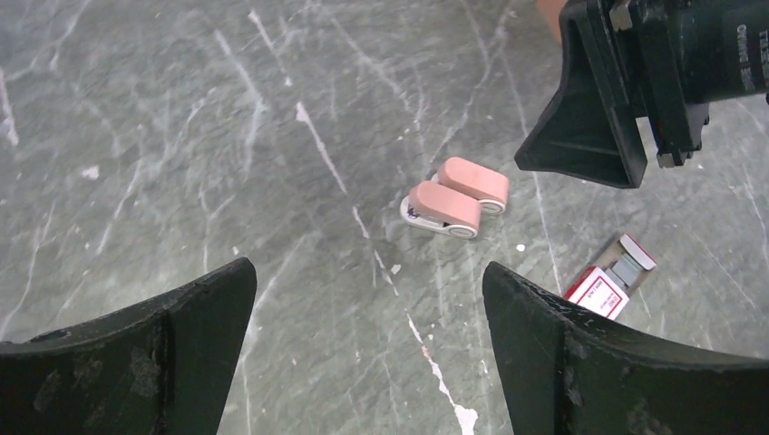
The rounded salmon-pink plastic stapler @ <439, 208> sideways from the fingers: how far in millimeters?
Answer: 47 millimeters right
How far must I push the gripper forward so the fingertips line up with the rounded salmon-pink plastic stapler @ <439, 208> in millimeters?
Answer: ~115 millimeters
